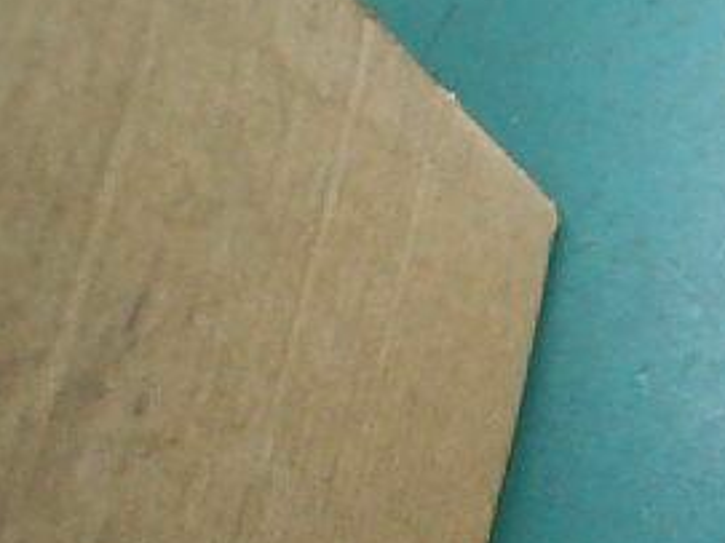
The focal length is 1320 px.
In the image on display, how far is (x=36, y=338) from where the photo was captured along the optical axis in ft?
0.39

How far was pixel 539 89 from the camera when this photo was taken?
26.2 cm

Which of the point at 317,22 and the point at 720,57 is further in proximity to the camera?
the point at 720,57

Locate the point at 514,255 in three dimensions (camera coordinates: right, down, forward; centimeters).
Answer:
(2.7, -0.3, 23.3)

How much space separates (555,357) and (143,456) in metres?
0.13

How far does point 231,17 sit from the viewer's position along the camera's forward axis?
136mm

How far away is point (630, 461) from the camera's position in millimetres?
243

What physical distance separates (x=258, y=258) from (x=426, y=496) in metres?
0.08

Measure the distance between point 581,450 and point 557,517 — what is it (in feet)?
0.04

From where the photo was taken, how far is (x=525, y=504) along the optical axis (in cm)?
25.0

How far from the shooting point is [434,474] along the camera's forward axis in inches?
8.52

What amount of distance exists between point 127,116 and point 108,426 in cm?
3.0

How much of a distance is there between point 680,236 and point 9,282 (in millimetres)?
159

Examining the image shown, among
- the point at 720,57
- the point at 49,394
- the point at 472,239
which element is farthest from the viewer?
the point at 720,57

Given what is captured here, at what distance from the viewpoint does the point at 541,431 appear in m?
0.25

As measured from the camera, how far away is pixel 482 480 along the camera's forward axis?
24.1cm

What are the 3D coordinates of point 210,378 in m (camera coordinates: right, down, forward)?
(-0.016, 0.012, 0.146)

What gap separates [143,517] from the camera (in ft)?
0.46

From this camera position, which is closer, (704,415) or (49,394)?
(49,394)

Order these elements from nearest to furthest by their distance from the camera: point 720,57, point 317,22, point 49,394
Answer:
1. point 49,394
2. point 317,22
3. point 720,57

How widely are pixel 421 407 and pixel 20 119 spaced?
104 millimetres

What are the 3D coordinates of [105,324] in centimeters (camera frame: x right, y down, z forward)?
(-2.4, 0.5, 12.8)
